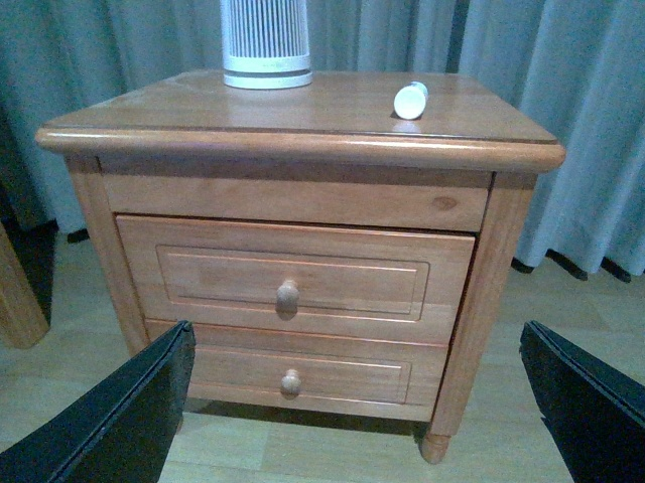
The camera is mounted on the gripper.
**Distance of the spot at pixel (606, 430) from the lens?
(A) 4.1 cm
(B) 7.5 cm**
B

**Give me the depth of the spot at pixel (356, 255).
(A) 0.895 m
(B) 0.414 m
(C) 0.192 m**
B

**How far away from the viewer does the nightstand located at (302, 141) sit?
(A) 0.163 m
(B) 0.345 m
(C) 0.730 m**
B

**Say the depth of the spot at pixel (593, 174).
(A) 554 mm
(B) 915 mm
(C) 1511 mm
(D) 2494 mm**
B

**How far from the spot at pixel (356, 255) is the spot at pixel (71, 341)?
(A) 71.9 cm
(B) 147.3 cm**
A

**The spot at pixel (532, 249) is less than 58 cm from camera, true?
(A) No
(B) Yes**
A

